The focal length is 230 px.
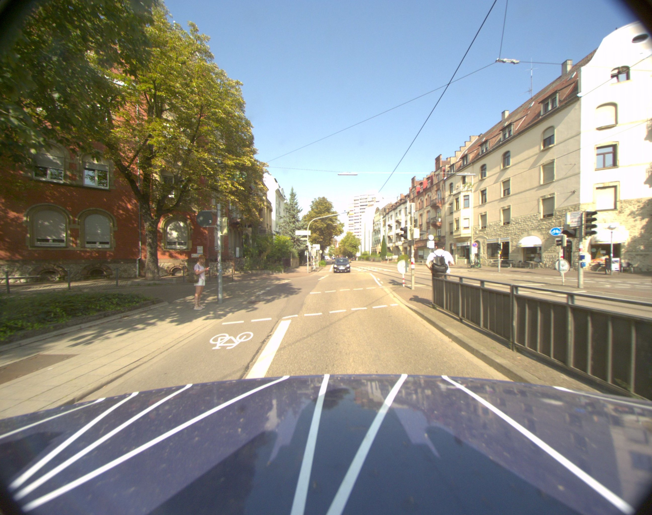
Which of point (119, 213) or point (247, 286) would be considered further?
point (119, 213)

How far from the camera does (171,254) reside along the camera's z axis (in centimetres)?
1753

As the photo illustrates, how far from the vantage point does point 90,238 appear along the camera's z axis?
15262 millimetres

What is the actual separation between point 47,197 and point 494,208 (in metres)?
41.8

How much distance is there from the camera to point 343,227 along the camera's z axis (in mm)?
66801

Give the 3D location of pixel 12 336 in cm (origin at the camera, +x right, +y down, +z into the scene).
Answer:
(-555, 135, 404)

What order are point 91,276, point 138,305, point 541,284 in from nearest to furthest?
point 138,305 < point 541,284 < point 91,276

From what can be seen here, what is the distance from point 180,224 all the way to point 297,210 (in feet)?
68.7

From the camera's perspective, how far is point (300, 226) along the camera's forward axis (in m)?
36.3

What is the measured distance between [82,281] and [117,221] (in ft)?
14.3

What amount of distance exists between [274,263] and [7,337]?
23938mm

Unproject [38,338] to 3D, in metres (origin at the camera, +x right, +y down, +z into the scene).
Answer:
(-5.47, 1.48, 4.34)

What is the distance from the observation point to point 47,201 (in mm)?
13863

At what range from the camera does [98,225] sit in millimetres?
15507

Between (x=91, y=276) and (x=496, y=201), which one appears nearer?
(x=91, y=276)

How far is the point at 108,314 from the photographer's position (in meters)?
5.87

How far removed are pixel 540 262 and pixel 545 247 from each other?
156cm

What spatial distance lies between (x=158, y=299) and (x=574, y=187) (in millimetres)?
31882

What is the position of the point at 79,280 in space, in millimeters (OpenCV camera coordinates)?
(-15947, 1330, 14752)

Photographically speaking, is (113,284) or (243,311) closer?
(243,311)

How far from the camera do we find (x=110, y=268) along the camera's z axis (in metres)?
15.7

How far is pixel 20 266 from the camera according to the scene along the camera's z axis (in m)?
13.2

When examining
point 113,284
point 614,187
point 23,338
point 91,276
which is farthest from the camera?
point 614,187
